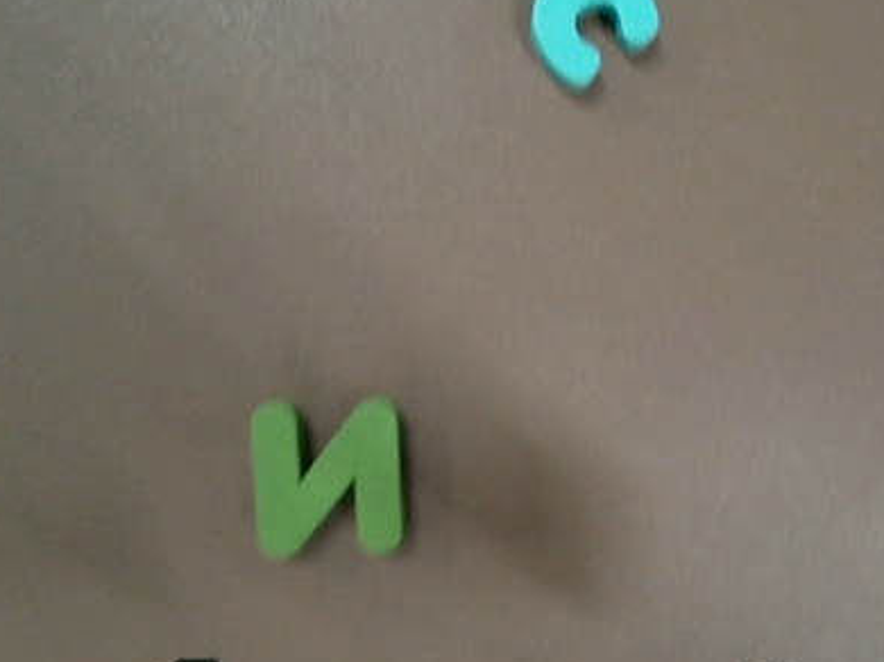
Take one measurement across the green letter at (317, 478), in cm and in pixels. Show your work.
Actual size ≈ 3.0 cm
Opposite edges: (255, 481), (400, 475)
Size in the image = √((400 - 255)² + (481 - 475)²) = 145 px
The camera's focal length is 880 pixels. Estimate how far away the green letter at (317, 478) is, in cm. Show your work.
Distance from the camera = focal length × actual size / size in the image = 880 × 3.0 / 145 = 18.2 cm
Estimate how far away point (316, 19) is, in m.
0.180
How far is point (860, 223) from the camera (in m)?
0.191
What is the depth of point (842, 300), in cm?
19.3
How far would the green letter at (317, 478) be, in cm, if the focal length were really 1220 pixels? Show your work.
Distance from the camera = focal length × actual size / size in the image = 1220 × 3.0 / 145 = 25.2 cm
